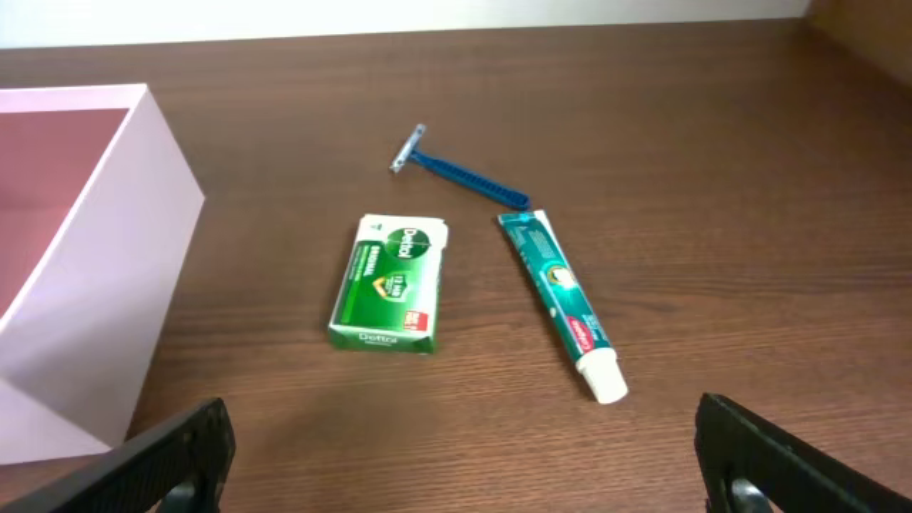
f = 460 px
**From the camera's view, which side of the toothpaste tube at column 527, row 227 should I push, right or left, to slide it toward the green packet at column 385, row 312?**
right

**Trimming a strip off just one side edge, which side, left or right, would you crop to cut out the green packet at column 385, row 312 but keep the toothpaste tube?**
left

